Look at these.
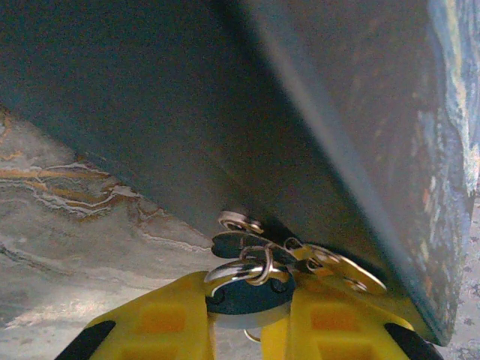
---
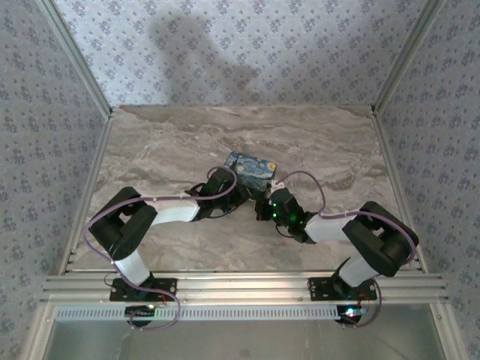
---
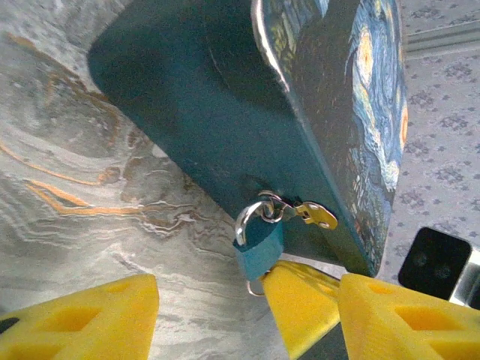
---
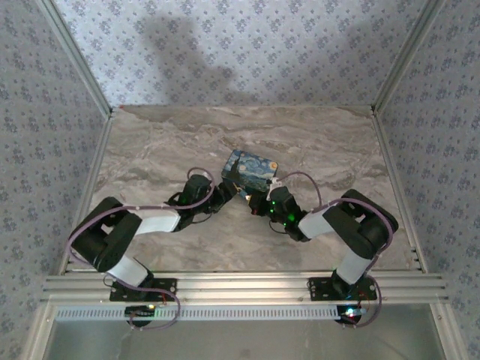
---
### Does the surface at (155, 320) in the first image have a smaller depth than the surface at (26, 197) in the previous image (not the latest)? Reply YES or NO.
YES.

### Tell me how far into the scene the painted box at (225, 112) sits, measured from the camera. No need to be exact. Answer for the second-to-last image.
9 cm.

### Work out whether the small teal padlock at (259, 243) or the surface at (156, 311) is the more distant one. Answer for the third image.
The small teal padlock at (259, 243).

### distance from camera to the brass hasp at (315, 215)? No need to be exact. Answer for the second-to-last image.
12 cm.

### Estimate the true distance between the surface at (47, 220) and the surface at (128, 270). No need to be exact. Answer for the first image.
3 cm.

